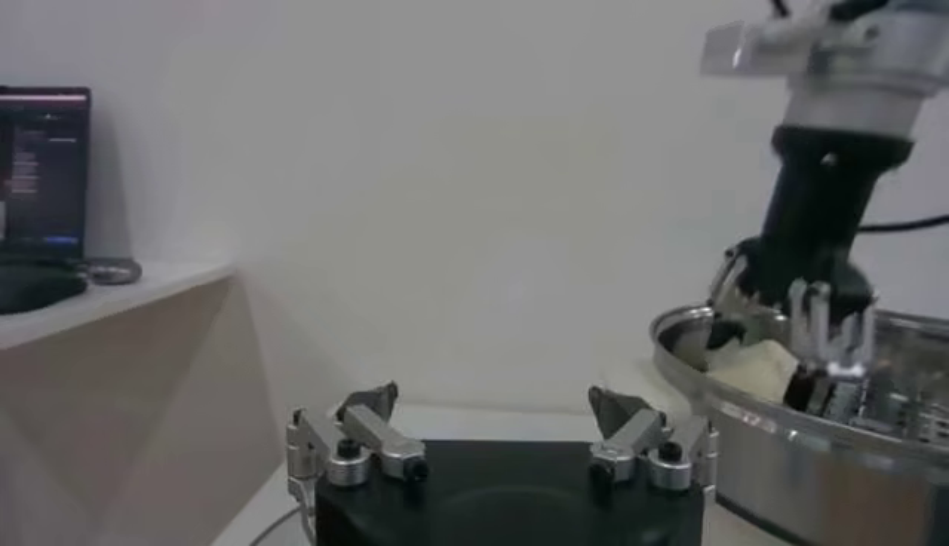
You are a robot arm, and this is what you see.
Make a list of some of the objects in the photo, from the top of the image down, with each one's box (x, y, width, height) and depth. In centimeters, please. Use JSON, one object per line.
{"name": "black laptop", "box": [0, 86, 92, 229], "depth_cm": 71.6}
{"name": "black computer mouse", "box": [86, 258, 56, 27], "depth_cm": 59.0}
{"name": "metal steamer pot", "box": [651, 306, 298, 240], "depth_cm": 24.5}

